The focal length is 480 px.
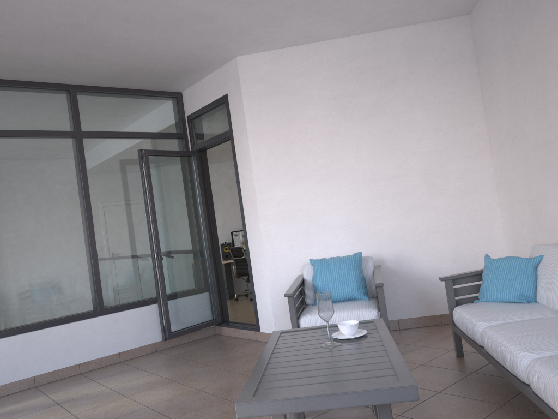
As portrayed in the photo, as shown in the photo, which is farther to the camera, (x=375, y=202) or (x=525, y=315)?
(x=375, y=202)

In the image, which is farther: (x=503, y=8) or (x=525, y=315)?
(x=503, y=8)

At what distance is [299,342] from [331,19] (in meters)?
2.92

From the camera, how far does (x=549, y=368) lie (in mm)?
2021

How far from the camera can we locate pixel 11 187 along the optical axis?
457cm

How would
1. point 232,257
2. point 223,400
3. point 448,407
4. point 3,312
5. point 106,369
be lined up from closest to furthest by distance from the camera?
point 448,407, point 223,400, point 3,312, point 106,369, point 232,257

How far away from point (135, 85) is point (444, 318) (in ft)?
13.2

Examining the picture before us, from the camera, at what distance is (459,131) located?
463 cm

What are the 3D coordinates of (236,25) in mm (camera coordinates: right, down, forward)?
(-363, -1576, 4153)

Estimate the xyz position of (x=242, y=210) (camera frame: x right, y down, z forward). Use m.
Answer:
(-0.38, 0.01, 5.03)

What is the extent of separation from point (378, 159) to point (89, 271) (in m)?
3.12

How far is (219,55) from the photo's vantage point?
15.7ft

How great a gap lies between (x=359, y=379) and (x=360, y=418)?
891 millimetres

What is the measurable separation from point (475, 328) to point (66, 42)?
3.79 metres

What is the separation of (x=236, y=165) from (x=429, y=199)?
1973 millimetres

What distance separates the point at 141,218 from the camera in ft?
17.5

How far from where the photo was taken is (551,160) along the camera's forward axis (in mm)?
3399

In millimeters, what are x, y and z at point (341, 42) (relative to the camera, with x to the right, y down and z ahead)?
(621, -1643, 4769)

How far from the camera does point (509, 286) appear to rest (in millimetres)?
3271

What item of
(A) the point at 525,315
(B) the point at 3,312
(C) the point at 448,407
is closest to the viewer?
(C) the point at 448,407

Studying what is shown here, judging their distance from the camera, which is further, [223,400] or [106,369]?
[106,369]

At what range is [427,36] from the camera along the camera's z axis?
4.68 meters

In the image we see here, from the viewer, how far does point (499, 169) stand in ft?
14.5
